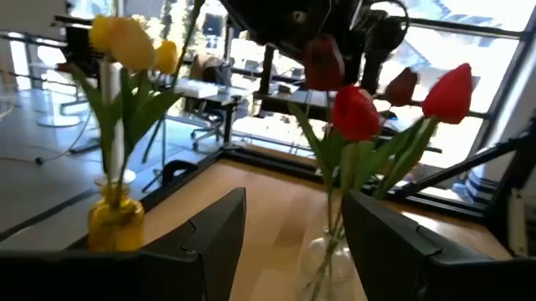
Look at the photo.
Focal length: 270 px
(1) Is a right pan the correct fix for the yellow vase being off-centre?
(A) yes (B) no
Solution: B
(2) To set a sponge in the opposite half of the image from the yellow vase, should the robot put it in the left or right half?
(A) right (B) left
Solution: A
